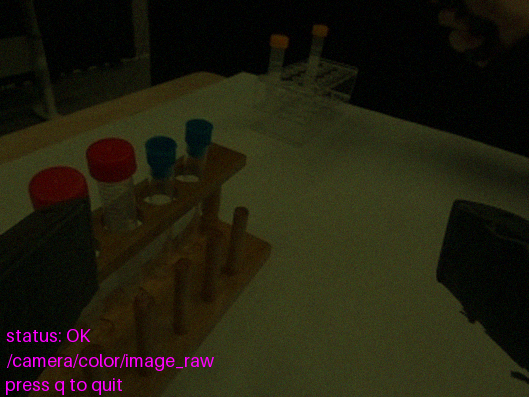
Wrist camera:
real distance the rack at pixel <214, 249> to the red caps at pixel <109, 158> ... 3.4 in
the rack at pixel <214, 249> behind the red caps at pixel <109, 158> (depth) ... 2.4 in
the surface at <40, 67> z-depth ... 59.8 in
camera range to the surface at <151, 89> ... 24.2 in
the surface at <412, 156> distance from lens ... 19.6 in
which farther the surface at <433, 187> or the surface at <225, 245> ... the surface at <433, 187>
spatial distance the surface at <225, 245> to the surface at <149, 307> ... 4.9 in
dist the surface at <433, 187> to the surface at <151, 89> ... 18.5 in
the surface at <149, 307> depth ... 6.3 in
